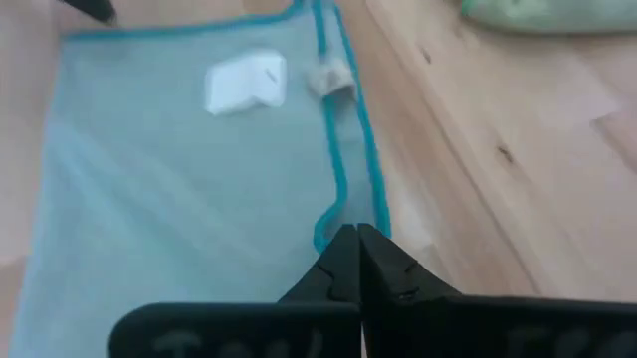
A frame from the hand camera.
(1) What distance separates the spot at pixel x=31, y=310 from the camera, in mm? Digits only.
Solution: 161
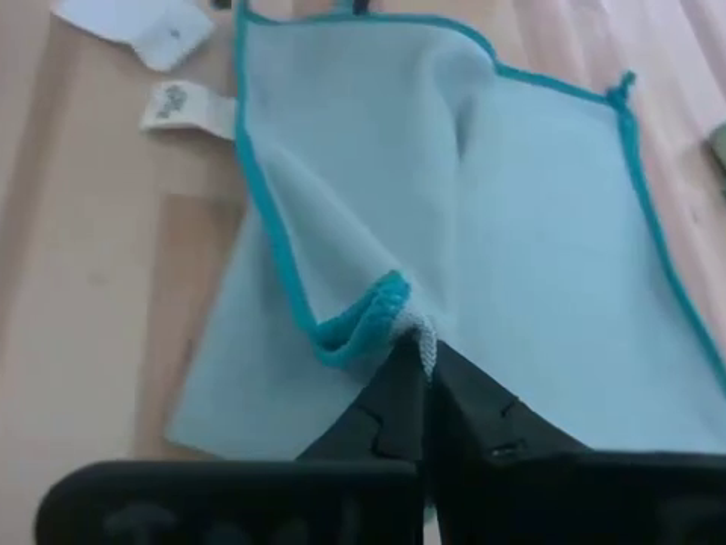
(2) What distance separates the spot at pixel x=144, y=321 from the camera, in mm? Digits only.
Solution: 145
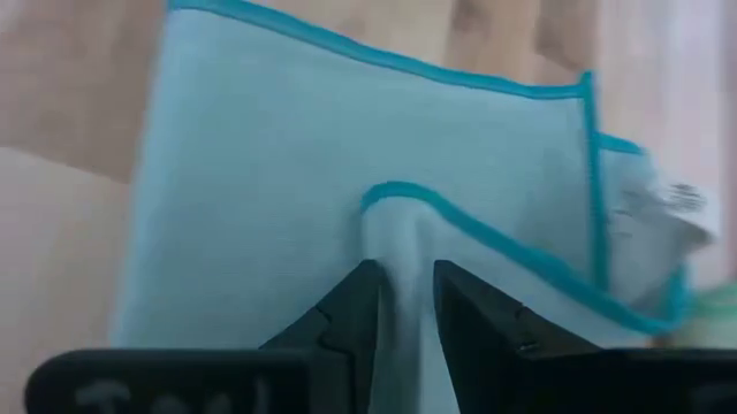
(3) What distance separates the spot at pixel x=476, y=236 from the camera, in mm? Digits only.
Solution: 140
